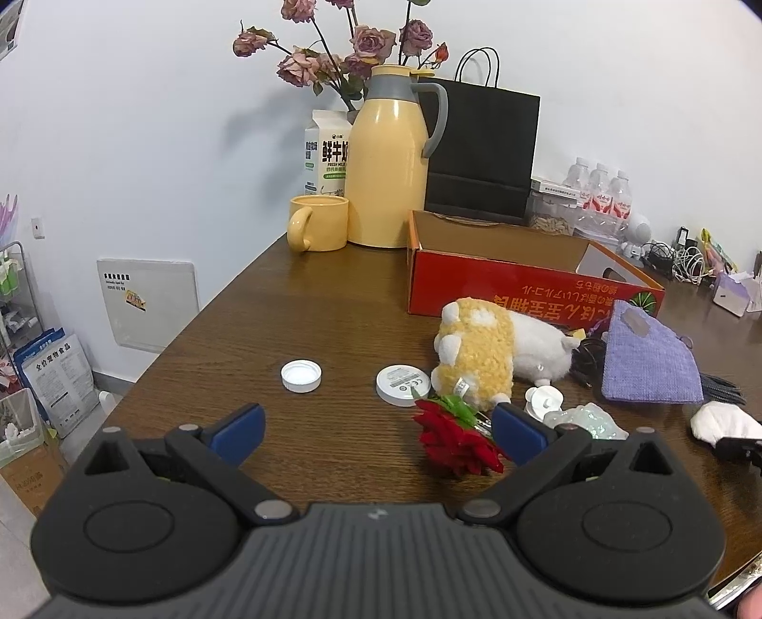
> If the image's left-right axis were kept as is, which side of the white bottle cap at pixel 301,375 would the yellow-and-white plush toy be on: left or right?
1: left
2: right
2
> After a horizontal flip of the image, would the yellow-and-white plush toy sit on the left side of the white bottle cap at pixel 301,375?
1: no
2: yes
2
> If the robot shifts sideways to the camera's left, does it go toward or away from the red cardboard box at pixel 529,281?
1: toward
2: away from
2
